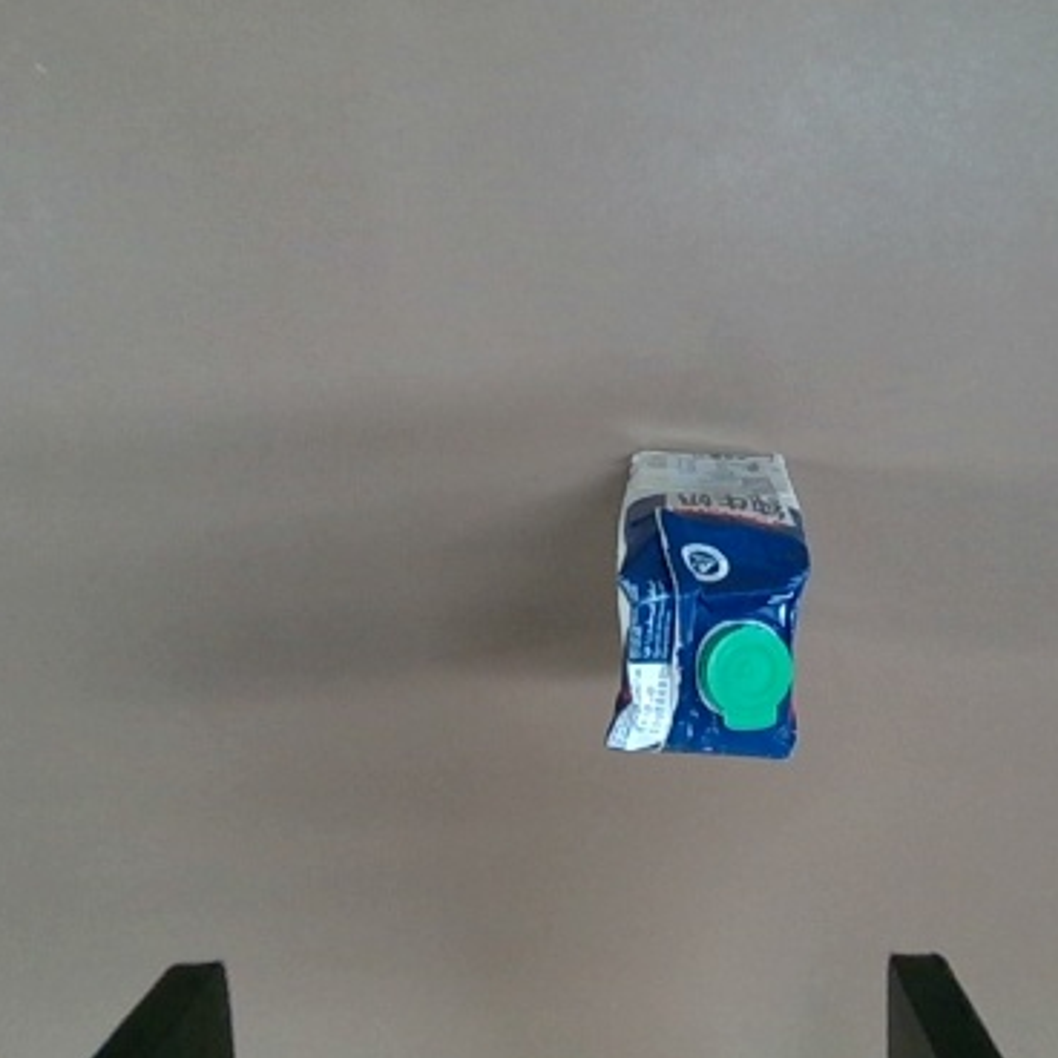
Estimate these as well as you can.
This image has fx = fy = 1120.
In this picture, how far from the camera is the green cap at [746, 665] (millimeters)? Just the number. 374
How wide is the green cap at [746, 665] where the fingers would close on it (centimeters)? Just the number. 3.1
